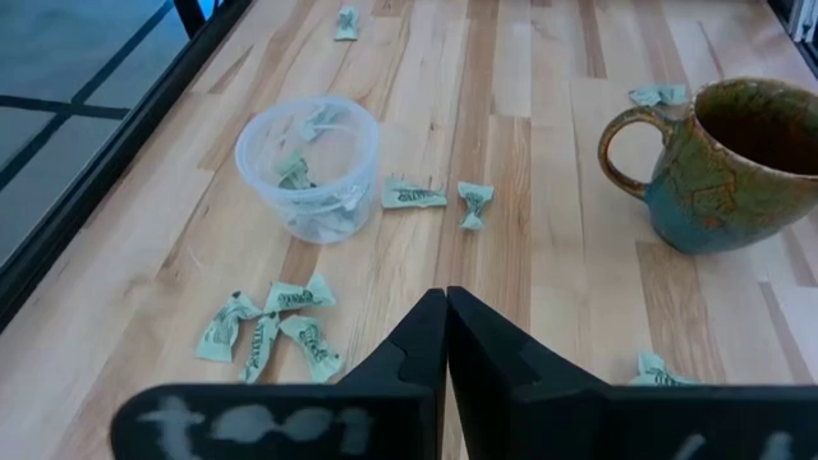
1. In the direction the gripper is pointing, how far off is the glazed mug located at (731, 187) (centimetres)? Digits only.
16.0
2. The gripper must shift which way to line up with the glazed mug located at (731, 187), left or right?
right
